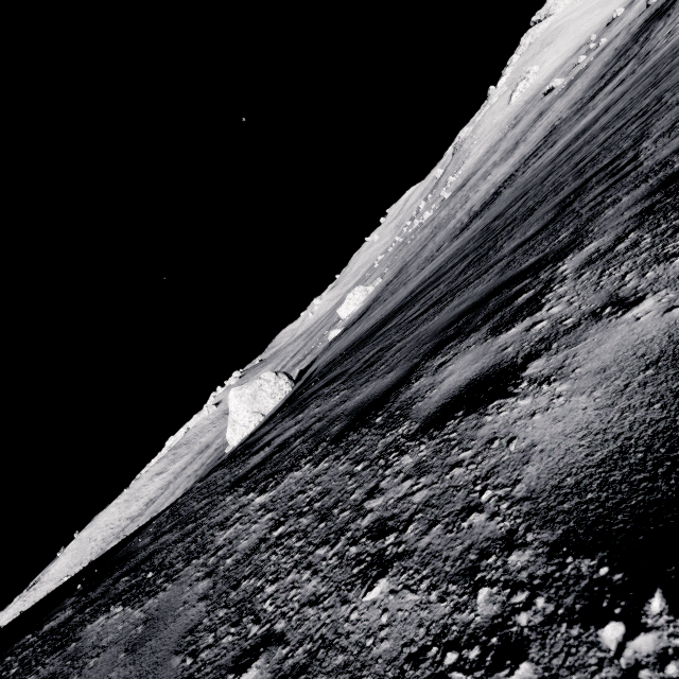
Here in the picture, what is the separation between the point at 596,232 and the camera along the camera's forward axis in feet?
8.63

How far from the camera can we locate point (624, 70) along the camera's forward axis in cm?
2217

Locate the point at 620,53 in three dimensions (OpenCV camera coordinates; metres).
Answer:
(24.55, -25.02, 29.70)

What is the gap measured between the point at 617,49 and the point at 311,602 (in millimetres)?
51394

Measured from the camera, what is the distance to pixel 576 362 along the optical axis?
4.64 ft

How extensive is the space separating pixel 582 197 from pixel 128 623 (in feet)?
22.7

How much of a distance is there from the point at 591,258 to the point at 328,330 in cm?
5544

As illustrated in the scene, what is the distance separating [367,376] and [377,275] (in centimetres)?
6627

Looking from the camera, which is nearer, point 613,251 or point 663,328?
point 663,328

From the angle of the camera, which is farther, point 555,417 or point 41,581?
point 41,581

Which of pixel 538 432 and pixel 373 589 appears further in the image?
pixel 538 432

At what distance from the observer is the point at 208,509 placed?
12.7ft

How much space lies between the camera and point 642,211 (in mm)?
2320

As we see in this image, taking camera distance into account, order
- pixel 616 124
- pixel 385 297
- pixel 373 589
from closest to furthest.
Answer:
pixel 373 589 → pixel 616 124 → pixel 385 297

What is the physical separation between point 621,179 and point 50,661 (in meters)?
7.14

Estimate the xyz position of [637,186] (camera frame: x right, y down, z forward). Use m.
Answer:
(2.71, -1.39, 3.09)

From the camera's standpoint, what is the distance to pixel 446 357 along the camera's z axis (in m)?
2.60

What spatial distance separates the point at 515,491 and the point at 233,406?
844 inches

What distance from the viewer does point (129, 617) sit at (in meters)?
2.37

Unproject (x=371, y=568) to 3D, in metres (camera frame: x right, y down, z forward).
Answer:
(0.12, 0.83, 1.23)

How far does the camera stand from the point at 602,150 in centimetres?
743

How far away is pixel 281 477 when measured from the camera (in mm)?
2904

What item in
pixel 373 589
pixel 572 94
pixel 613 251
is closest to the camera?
pixel 373 589
